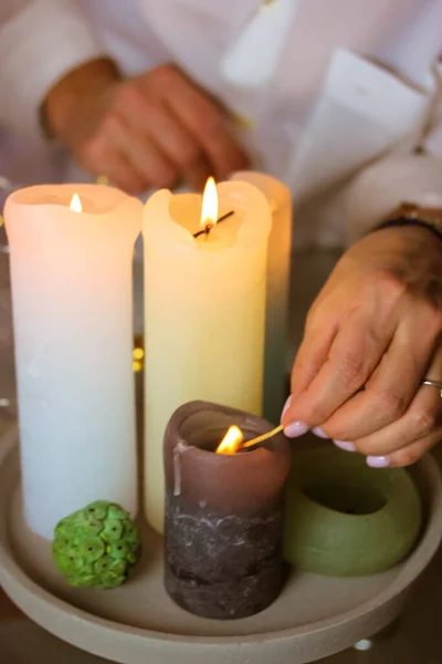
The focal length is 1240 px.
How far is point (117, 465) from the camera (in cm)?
65.6
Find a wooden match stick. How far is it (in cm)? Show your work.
Location: (263, 437)
Edges: (240, 448), (283, 427)
Size in the image = sqrt((283 - 240)^2 + (448 - 427)^2) = 48 px
Physical size: about 2.3 cm
Distance = focal length * physical size / size in the image = 1240 * 2.3 / 48 = 59.4 cm
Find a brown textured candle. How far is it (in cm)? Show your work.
Location: (222, 512)
Edges: (216, 404), (227, 616)
Size in the image = sqrt((227 - 216)^2 + (616 - 404)^2) = 212 px
Physical size: about 10.2 cm
Distance = focal length * physical size / size in the image = 1240 * 10.2 / 212 = 59.7 cm
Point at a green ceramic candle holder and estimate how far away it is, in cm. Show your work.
Location: (348, 515)
Edges: (286, 502), (419, 528)
Size in the image = sqrt((419 - 286)^2 + (528 - 502)^2) = 136 px
Physical size: about 6.9 cm
Distance = focal length * physical size / size in the image = 1240 * 6.9 / 136 = 62.9 cm
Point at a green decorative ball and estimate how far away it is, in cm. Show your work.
Location: (96, 546)
Edges: (62, 574), (129, 518)
Size in the image = sqrt((129 - 62)^2 + (574 - 518)^2) = 87 px
Physical size: about 4.3 cm
Distance = focal length * physical size / size in the image = 1240 * 4.3 / 87 = 61.3 cm
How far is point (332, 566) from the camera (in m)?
0.632
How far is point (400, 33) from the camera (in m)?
0.935
